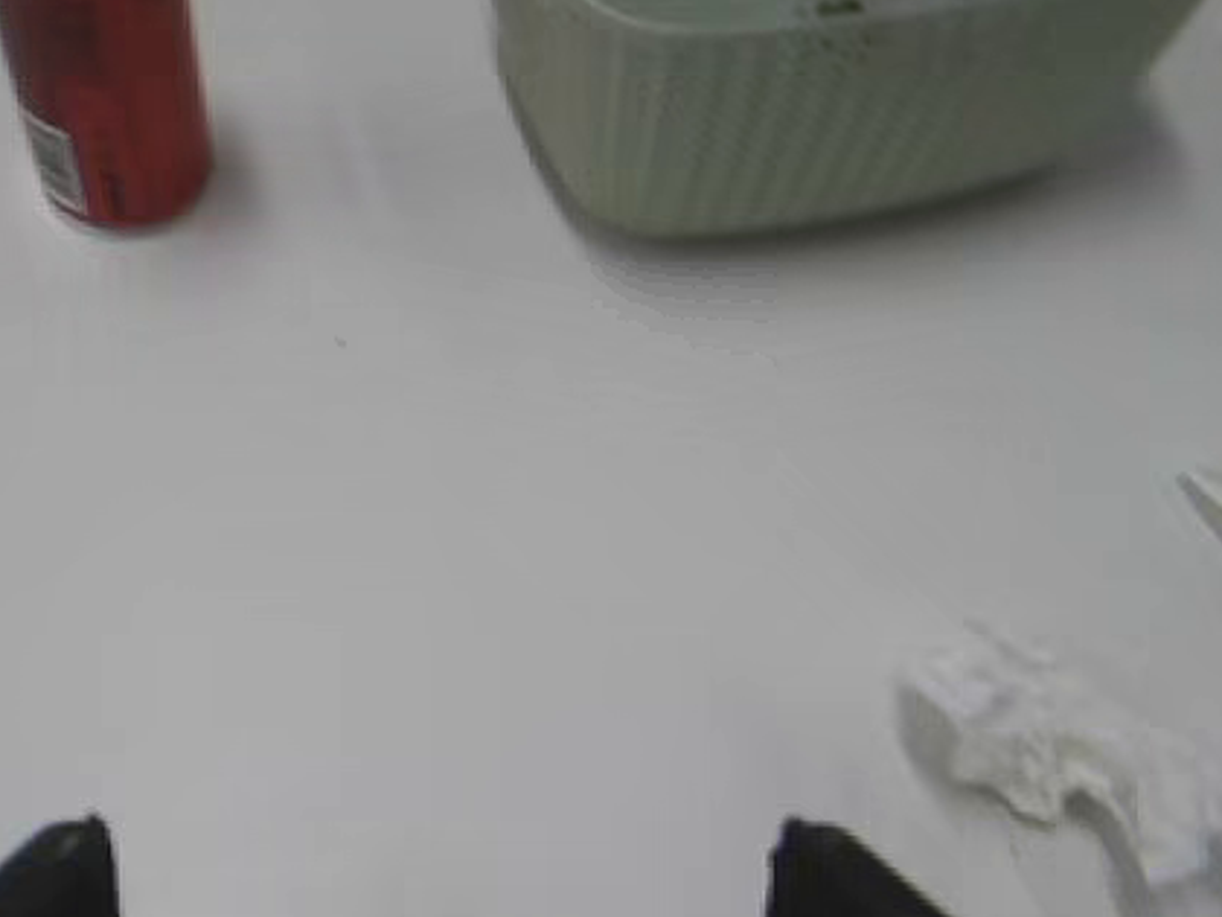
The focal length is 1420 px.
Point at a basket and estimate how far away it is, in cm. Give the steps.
Pixel: (842, 109)
Opposite edges: (501, 62), (1150, 62)
Apparent span = 1150 − 501 = 649 px
True span ≈ 18.6 cm
Depth = focal length × true span / apparent span = 1420 × 18.6 / 649 = 40.7 cm
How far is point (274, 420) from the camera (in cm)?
42.7
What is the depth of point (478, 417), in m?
0.427
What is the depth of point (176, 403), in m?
0.431
